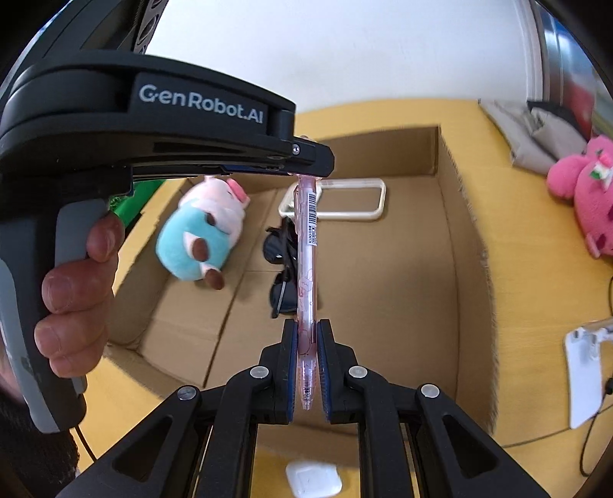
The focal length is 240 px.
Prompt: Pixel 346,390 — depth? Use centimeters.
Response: About 7.2 cm from the camera.

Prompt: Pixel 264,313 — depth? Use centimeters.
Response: About 25.3 cm from the camera.

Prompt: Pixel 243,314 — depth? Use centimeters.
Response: About 26.2 cm from the camera.

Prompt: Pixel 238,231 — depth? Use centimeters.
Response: About 31.5 cm from the camera.

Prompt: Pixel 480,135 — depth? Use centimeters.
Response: About 32.1 cm from the camera.

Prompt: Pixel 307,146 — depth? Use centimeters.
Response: About 10.5 cm from the camera.

